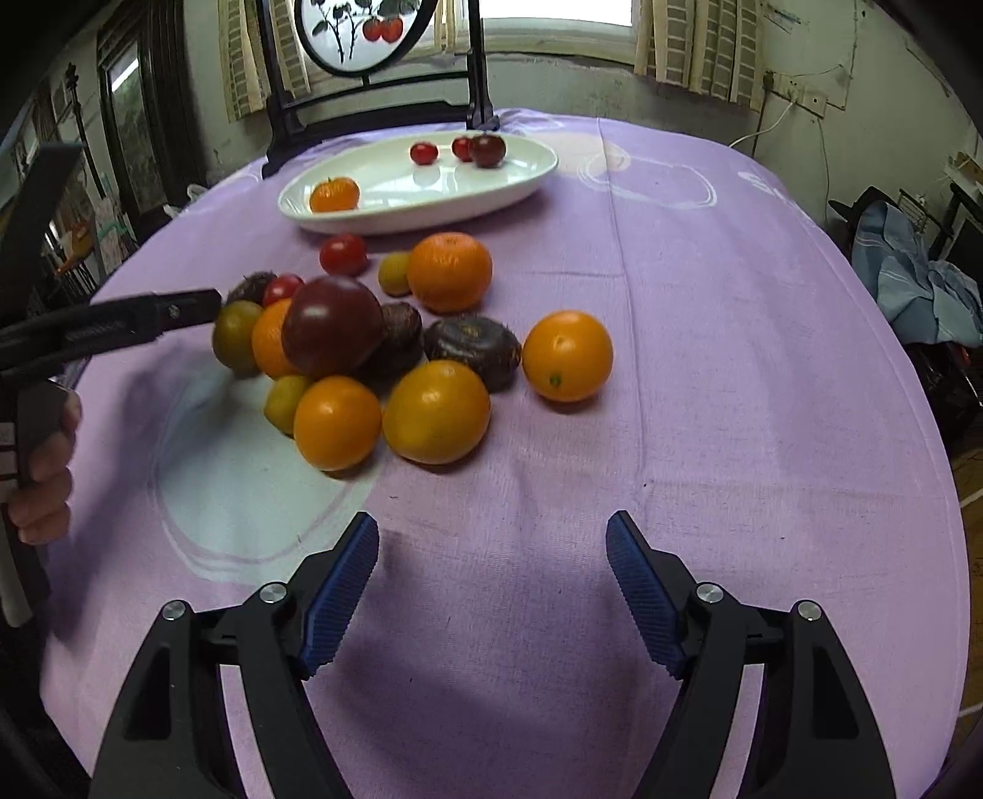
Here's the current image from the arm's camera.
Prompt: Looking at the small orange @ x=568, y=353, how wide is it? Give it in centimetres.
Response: 3.6 cm.

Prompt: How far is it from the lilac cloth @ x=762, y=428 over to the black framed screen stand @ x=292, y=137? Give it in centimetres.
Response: 73.6 cm.

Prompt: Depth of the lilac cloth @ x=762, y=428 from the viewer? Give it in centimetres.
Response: 14.3 cm.

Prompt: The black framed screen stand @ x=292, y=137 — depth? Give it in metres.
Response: 0.442 m.

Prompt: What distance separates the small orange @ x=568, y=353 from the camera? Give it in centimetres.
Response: 13.9 cm.

